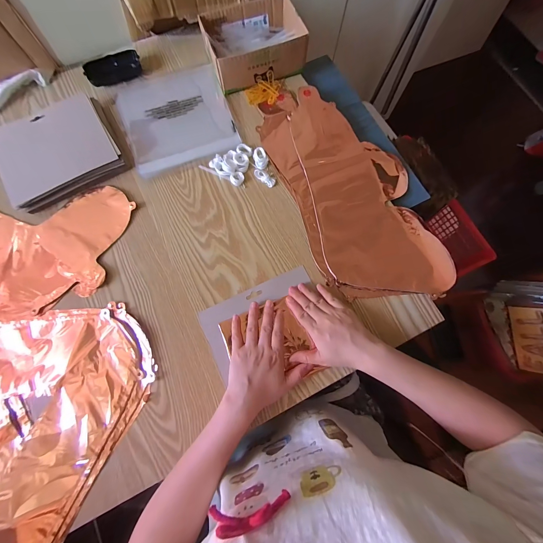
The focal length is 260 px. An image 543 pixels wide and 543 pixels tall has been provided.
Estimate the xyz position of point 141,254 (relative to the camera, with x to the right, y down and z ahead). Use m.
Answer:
(-0.230, -0.031, 0.451)

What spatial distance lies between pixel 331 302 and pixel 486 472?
0.248 meters

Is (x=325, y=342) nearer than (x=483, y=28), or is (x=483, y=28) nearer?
(x=325, y=342)

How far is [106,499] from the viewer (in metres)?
0.371

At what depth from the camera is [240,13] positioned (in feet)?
1.670

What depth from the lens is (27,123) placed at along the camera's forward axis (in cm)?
48.0

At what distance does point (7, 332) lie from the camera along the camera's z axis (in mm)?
415

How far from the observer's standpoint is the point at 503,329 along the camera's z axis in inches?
26.85

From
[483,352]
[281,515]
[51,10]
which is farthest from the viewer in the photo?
[483,352]

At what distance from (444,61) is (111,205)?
227.7 centimetres

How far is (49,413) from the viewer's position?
39.1 cm

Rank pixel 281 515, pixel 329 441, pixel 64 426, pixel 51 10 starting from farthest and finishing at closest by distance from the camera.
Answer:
pixel 51 10 → pixel 64 426 → pixel 329 441 → pixel 281 515

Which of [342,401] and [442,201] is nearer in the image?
[342,401]

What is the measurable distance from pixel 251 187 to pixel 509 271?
2072 mm

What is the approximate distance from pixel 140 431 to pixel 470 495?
409 mm

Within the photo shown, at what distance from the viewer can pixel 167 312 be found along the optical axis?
429 millimetres

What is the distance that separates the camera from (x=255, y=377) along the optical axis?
14.53 inches

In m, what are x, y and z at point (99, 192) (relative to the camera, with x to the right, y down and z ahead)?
(-0.322, -0.149, 0.476)

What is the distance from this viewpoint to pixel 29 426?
386mm

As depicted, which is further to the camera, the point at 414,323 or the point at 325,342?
the point at 414,323

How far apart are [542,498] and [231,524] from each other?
284mm

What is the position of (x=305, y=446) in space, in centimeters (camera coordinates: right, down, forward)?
(4.3, 22.0, 33.2)

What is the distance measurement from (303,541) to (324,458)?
7.9cm
